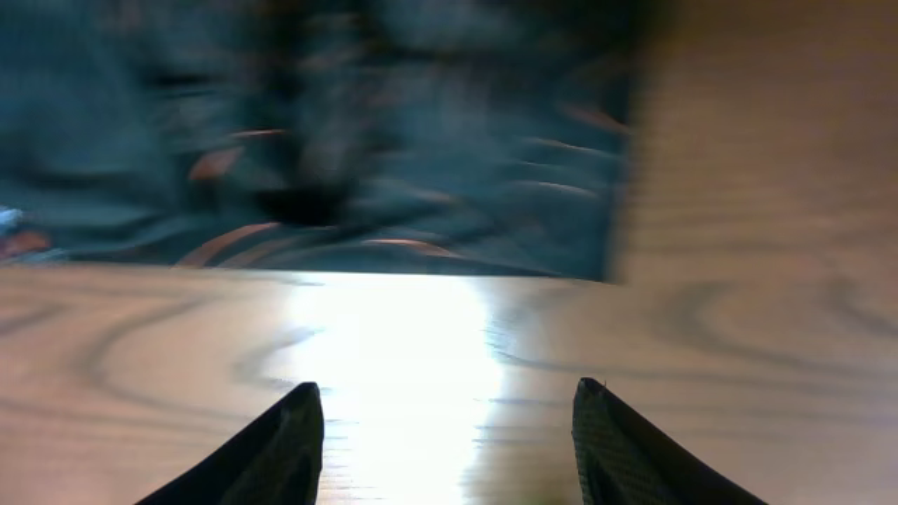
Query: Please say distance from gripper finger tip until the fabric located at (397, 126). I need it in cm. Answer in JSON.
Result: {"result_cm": 14.9}
